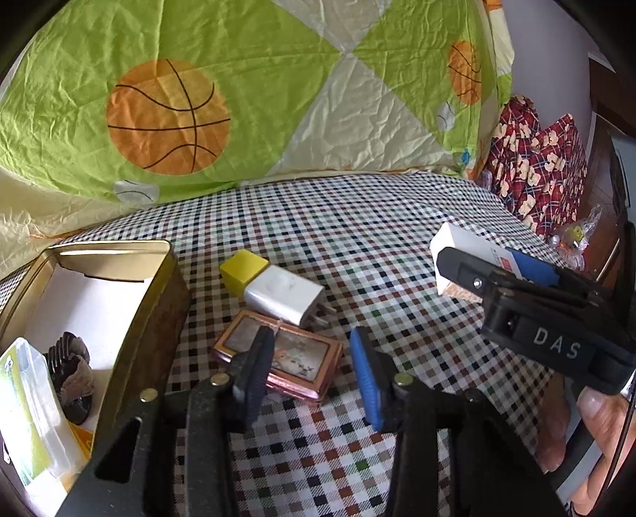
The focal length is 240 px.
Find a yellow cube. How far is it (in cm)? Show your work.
Location: (243, 269)
Endpoints: (226, 288), (254, 253)
Apparent size = sqrt((254 - 226)^2 + (288 - 253)^2) = 45 px
Actual size ≈ 3.6 cm
Depth = focal length * actual size / apparent size = 240 * 3.6 / 45 = 19.2 cm
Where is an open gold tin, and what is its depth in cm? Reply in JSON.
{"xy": [131, 278], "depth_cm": 17.5}
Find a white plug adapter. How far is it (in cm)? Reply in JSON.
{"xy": [284, 296], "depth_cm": 16.3}
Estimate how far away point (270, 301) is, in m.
0.160
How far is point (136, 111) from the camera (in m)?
0.177
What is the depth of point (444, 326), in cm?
17.2
